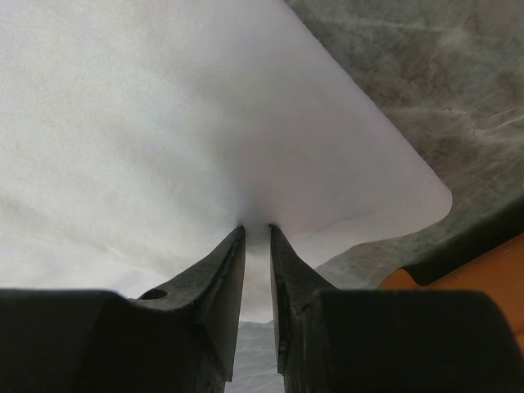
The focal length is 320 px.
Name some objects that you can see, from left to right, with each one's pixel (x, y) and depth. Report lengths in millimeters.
- white cloth: [136, 135], 107 mm
- orange object: [499, 273], 171 mm

